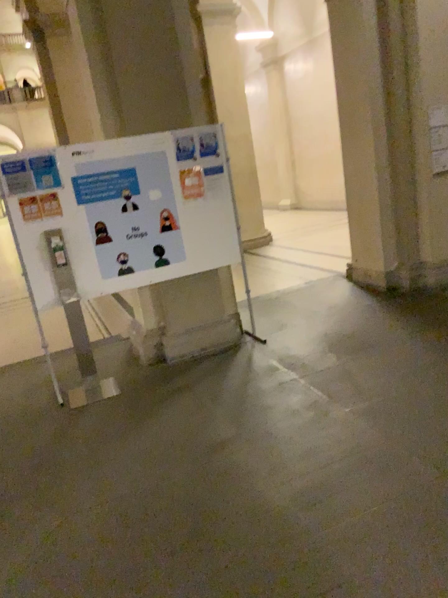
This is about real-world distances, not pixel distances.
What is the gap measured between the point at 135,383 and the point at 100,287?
0.84m

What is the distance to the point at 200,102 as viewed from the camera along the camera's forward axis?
14.2 feet

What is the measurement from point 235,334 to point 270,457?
6.53 feet

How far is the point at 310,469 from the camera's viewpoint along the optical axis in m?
2.58

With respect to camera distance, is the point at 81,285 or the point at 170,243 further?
the point at 170,243

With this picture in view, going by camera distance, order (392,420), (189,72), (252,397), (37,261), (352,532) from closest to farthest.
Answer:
(352,532)
(392,420)
(252,397)
(37,261)
(189,72)

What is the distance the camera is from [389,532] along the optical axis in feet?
6.82

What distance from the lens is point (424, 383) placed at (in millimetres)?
3273

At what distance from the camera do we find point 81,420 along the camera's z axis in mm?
3559

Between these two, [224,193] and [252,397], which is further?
[224,193]

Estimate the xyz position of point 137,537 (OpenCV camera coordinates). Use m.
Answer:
(-0.40, 1.14, 2.31)

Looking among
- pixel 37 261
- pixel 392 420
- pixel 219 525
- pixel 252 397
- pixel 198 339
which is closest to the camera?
pixel 219 525

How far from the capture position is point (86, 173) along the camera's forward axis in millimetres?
3854

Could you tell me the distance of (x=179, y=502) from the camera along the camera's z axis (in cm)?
251

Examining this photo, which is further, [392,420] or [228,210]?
[228,210]

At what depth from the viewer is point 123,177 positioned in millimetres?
3980

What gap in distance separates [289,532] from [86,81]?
3696 mm

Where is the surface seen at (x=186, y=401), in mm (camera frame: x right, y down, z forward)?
(-264, 797, 3607)

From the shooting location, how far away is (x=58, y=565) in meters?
2.22

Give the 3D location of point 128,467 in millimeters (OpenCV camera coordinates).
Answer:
(-551, 1017, 2883)

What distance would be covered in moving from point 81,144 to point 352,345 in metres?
2.69

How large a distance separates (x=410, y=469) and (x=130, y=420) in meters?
1.86

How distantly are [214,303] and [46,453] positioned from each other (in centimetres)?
197
